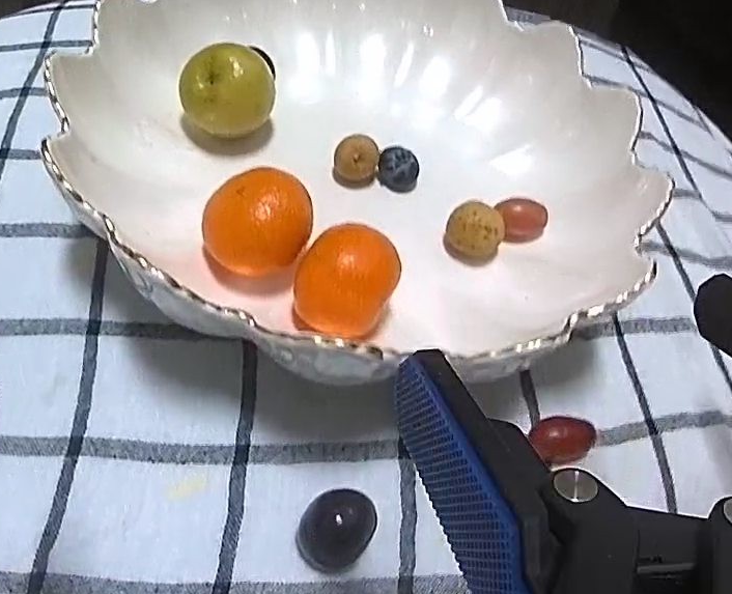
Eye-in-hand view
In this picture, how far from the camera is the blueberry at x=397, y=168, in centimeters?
approximately 30.6 centimeters
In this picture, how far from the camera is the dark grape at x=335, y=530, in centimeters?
approximately 19.6 centimeters
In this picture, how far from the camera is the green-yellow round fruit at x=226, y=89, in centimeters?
approximately 28.0 centimeters
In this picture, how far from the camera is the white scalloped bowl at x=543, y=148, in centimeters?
approximately 33.3 centimeters
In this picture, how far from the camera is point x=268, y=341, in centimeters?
approximately 18.7 centimeters
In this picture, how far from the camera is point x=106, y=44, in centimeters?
approximately 26.9 centimeters
